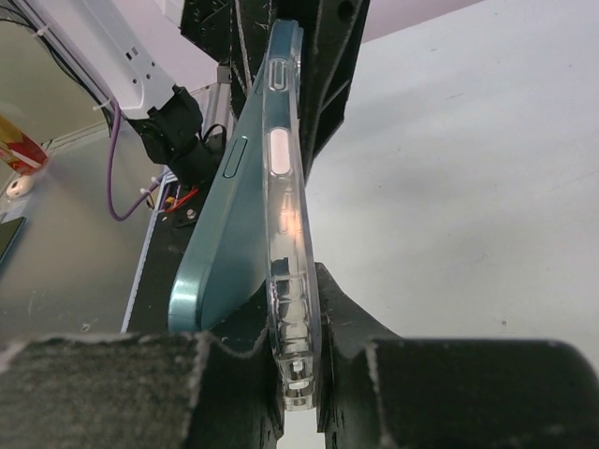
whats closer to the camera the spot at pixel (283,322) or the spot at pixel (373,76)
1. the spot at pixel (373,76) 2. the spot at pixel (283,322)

2.

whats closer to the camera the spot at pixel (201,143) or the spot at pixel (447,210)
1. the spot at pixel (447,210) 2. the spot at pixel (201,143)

1.

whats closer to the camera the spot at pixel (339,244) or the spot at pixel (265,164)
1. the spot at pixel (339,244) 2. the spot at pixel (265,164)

2.

